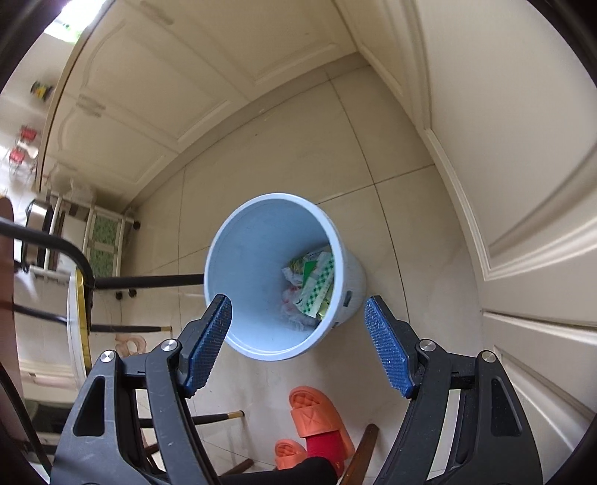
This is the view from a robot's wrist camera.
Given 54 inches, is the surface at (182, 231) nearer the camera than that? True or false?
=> true
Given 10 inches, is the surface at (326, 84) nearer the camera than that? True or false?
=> false
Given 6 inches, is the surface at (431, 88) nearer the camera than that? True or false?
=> false
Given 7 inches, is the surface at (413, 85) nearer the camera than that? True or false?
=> false
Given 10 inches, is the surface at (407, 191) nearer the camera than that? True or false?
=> false
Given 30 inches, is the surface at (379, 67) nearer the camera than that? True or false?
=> true
